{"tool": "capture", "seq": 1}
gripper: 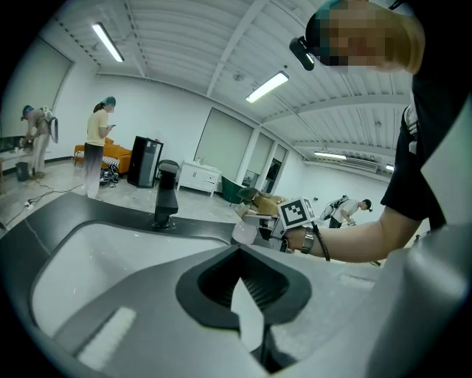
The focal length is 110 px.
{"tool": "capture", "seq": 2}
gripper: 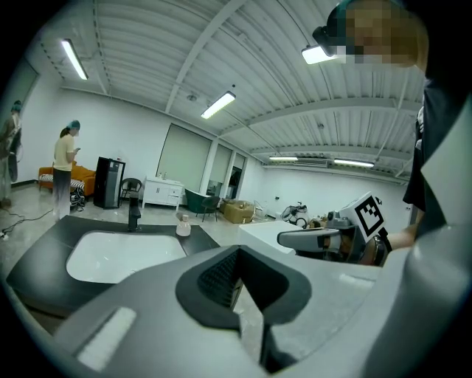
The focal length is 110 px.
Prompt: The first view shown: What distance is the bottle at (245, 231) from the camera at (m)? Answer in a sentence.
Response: The bottle at (245, 231) is at a depth of 0.34 m.

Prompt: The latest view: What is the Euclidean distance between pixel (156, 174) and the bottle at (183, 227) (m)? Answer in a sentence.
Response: Between pixel (156, 174) and the bottle at (183, 227), the distance is 3.15 m.

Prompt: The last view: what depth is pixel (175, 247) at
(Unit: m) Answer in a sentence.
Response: The distance from the camera to pixel (175, 247) is 0.43 m.

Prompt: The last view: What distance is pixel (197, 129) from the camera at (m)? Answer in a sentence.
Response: The estimated depth of pixel (197, 129) from the camera is 3.34 m.

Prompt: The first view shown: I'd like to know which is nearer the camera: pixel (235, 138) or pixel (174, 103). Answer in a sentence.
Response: Weighing pixel (235, 138) against pixel (174, 103) for camera distance, the nearer is pixel (174, 103).

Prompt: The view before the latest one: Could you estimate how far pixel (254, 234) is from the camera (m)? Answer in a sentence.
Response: Pixel (254, 234) has a depth from the camera of 0.34 m.

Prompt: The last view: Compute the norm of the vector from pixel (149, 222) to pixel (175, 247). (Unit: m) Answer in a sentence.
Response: Pixel (149, 222) and pixel (175, 247) are 1.96 m apart.

